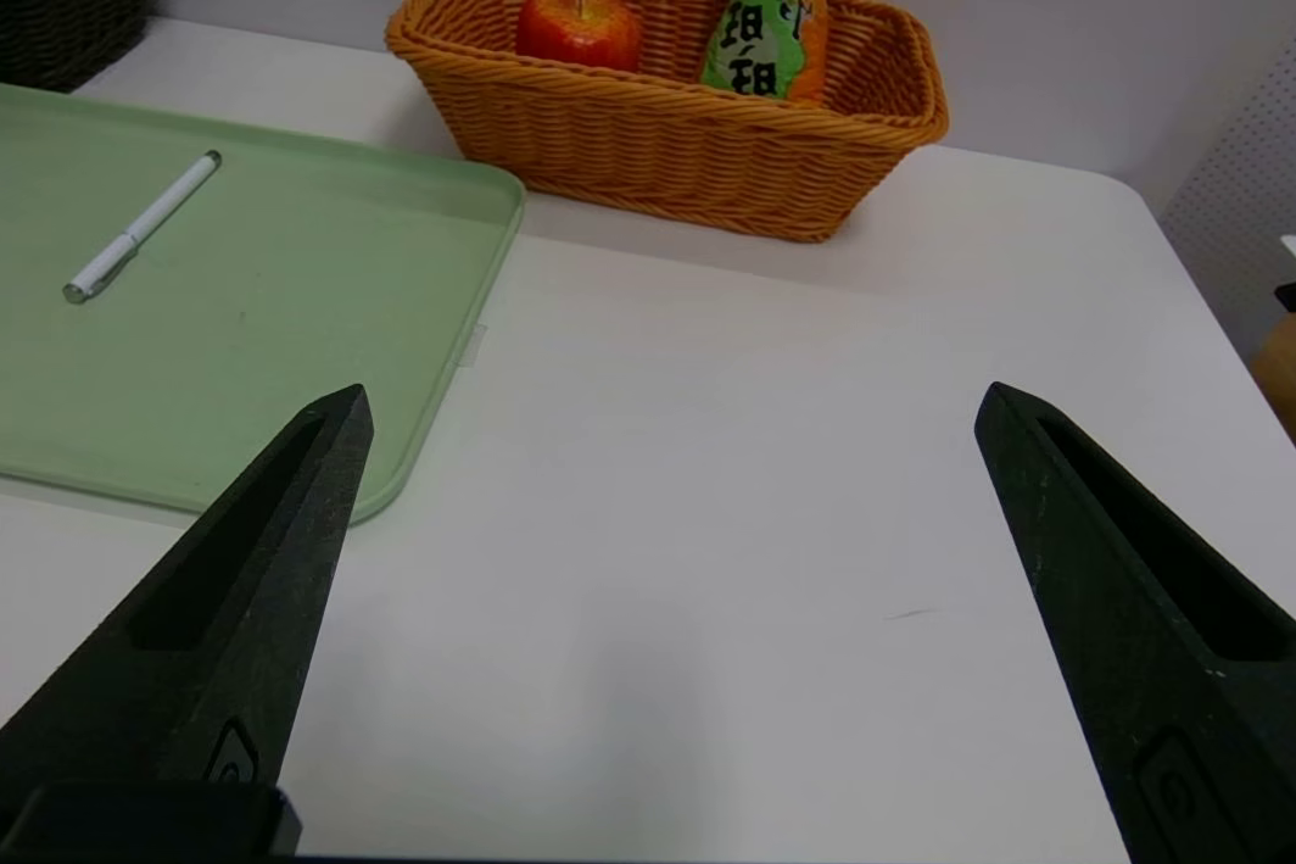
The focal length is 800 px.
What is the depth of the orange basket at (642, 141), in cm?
41.8
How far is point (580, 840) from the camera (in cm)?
22.5
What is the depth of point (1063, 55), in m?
0.52
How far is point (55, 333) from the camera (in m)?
0.34
